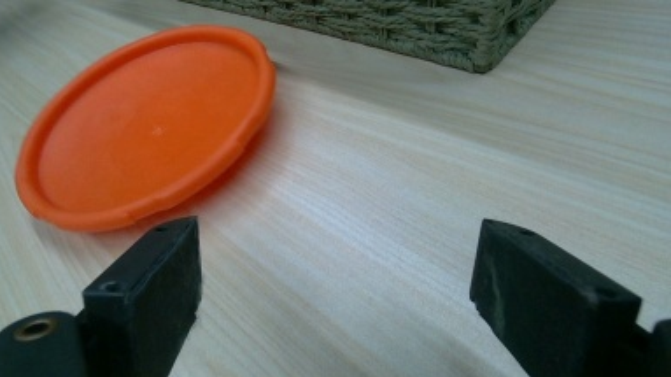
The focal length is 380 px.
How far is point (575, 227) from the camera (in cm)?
13.4
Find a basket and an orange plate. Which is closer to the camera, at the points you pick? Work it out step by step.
Basket: at (461, 34), depth ≈ 18.2 cm
Orange plate: at (151, 121), depth ≈ 22.3 cm
Depths: 18.2 < 22.3
Closer to the camera: basket
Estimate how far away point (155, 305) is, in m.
0.070
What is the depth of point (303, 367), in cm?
12.8
